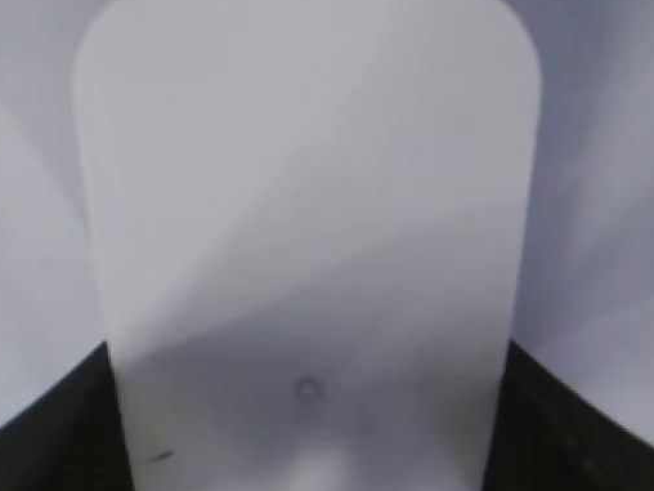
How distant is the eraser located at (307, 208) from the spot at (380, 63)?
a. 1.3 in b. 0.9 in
b.
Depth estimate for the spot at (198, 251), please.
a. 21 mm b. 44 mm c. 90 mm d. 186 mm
c.
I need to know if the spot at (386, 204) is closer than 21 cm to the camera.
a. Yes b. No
a.
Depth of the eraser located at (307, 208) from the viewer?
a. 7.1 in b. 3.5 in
b.
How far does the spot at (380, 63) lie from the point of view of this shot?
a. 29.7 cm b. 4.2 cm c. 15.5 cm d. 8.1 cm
d.
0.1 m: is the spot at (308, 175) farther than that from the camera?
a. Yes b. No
b.
